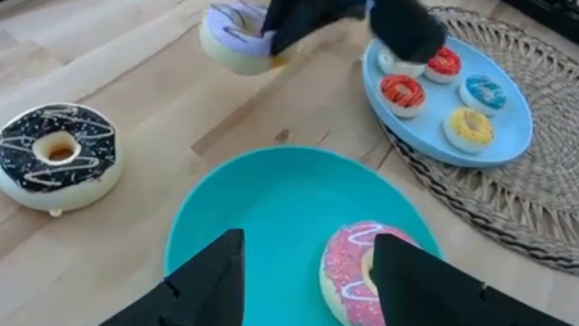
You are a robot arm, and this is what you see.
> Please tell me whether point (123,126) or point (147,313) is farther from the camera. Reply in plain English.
Comparing point (123,126) with point (147,313), the object at greater depth is point (123,126).
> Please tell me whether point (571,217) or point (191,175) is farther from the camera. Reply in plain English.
Comparing point (571,217) with point (191,175), the object at greater depth is point (571,217).
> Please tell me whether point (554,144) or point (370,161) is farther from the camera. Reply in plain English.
Comparing point (554,144) with point (370,161), the object at greater depth is point (554,144).
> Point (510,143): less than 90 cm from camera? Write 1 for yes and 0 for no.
1
